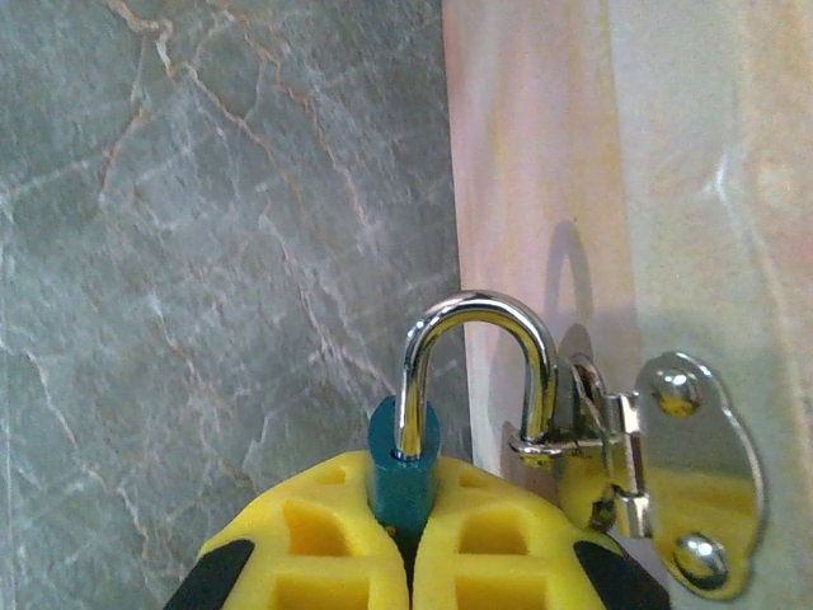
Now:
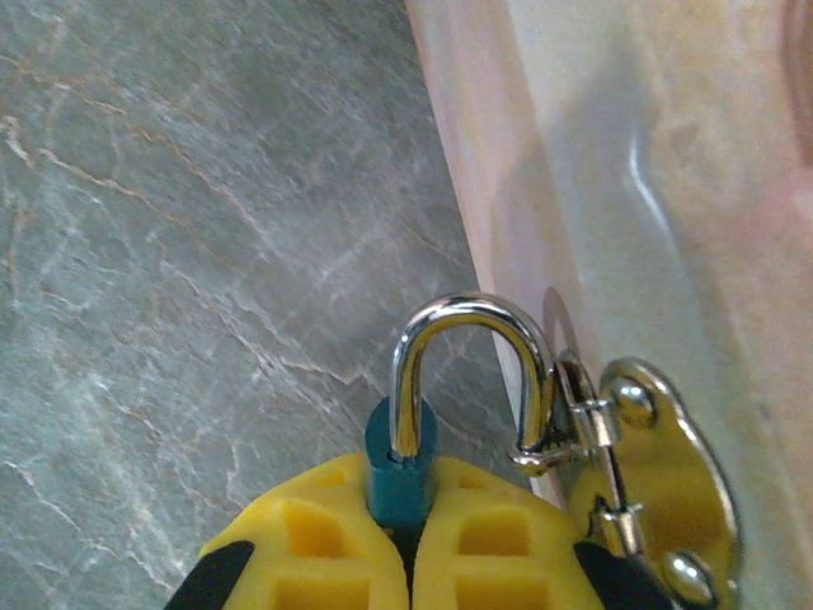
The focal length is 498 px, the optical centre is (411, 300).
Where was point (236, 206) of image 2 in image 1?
[351, 192]
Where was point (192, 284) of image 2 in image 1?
[284, 247]
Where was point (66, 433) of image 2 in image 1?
[102, 345]
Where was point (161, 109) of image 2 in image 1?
[313, 77]
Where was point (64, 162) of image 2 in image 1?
[203, 84]
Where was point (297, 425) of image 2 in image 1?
[336, 418]
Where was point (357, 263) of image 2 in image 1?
[441, 288]
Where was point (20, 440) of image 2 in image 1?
[51, 333]
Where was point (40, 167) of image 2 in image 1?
[178, 79]
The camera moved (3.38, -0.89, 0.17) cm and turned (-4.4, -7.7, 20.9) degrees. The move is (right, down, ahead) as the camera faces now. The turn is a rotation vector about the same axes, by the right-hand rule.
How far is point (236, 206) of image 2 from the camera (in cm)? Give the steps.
Same point in image 1: (351, 192)
Lens distortion: small
Corrected for the turn = (351, 192) rotated by (4.4, 7.7, -20.9) degrees = (375, 170)
Disparity in x = 375 - 236 = 139 px
Pixels from centre = 375 - 411 = -36 px
Depth = (focal length * move right - pixels from centre * move ahead) / disparity = (498 * 3.38 - (-36) * 0.17) / 139 = (1683.24 - (-6.12)) / 139 = 1689.36 / 139 = 12.2 cm
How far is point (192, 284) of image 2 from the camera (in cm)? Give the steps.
Same point in image 1: (284, 247)
Lens distortion: small
Corrected for the turn = (284, 247) rotated by (4.4, 7.7, -20.9) degrees = (334, 247)
Disparity in x = 334 - 192 = 142 px
Pixels from centre = 334 - 411 = -77 px
Depth = (focal length * move right - pixels from centre * move ahead) / disparity = (498 * 3.38 - (-77) * 0.17) / 142 = (1683.24 - (-13.09)) / 142 = 1696.33 / 142 = 11.9 cm
